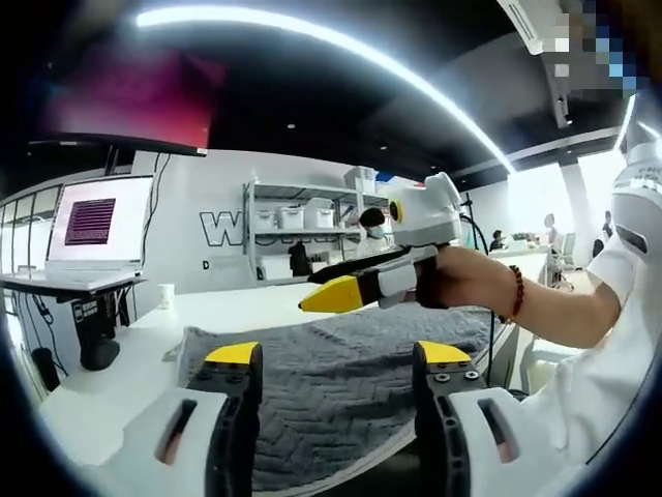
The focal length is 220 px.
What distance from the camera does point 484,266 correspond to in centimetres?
19.2

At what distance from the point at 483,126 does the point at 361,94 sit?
2.29 meters

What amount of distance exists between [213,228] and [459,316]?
9.422ft

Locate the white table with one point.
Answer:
(98, 399)

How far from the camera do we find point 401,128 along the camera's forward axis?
3.02 meters

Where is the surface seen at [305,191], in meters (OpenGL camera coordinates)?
(-0.384, 0.758, -2.839)

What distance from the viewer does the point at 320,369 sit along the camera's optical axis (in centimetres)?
22.3

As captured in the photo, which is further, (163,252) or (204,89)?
(163,252)

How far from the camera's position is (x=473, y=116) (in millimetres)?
2492

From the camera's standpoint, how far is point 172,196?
2113mm

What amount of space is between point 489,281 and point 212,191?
10.078ft

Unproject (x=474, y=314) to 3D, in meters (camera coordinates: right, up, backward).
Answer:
(0.260, -0.123, -0.332)

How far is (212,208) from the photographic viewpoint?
8.341 feet

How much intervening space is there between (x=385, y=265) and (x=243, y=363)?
0.462 ft

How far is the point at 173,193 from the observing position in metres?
2.12

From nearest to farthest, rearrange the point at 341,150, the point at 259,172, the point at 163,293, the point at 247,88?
the point at 163,293 → the point at 247,88 → the point at 259,172 → the point at 341,150

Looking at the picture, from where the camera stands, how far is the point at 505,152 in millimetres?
3354

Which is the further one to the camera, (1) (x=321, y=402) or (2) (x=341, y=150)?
(2) (x=341, y=150)

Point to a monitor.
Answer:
(91, 223)

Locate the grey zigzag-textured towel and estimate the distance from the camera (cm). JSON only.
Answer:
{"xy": [331, 388], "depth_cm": 18.2}
